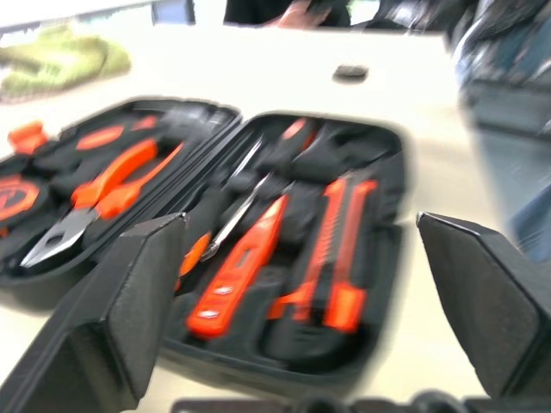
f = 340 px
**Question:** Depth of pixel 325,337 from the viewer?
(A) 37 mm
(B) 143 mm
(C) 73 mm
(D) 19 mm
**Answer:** (B)

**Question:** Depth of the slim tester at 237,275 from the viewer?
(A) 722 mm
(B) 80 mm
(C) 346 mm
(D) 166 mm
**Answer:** (D)

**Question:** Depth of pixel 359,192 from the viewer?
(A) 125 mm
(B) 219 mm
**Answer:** (B)

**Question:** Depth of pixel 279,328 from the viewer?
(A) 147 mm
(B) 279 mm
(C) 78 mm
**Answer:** (A)

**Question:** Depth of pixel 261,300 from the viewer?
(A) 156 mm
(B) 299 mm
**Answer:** (A)

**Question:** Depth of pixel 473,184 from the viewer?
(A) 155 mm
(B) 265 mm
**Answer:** (B)

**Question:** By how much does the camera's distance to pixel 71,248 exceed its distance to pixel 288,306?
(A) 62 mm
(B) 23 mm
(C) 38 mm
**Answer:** (B)

